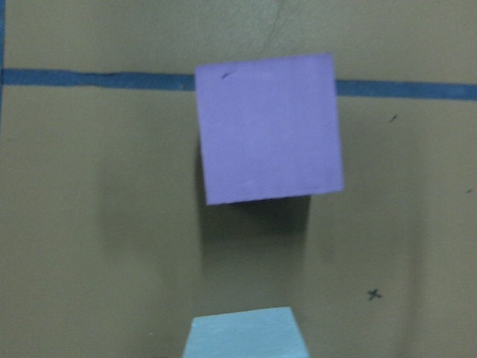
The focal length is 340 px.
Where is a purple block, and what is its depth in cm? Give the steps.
Position in the image: (270, 145)
Endpoints: (262, 59), (276, 198)
Size in the image = √((276 − 262)² + (198 − 59)²) = 140 px
Real size ≈ 6.3 cm
Depth = focal length × real size / size in the image = 340 × 6.3 / 140 = 15.3 cm
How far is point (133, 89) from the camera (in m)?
0.218
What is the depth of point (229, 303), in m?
0.219
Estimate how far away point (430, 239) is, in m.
0.223
